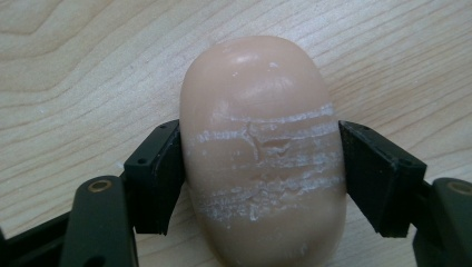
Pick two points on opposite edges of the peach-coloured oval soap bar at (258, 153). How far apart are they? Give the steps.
True size ~ 5.0 cm
Endpoints: (185, 163), (341, 143)
Size in pixels = sqrt((341 - 185)**2 + (163 - 143)**2) = 157 px
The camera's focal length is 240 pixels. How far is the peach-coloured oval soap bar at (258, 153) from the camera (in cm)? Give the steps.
Depth = focal length * true size / size in pixels = 240 * 5.0 / 157 = 7.6 cm
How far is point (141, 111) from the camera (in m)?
0.11
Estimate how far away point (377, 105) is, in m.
0.10
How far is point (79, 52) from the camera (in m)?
0.10
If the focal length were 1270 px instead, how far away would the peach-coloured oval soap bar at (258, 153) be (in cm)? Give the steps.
Depth = focal length * true size / size in pixels = 1270 * 5.0 / 157 = 40.4 cm
